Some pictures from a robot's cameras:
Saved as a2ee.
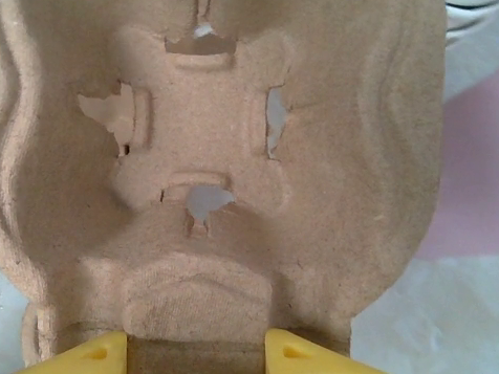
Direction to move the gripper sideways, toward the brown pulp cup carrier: left.
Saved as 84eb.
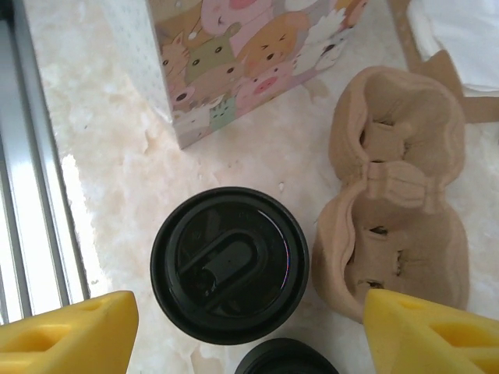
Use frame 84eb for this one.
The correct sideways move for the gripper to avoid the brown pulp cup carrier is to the left.
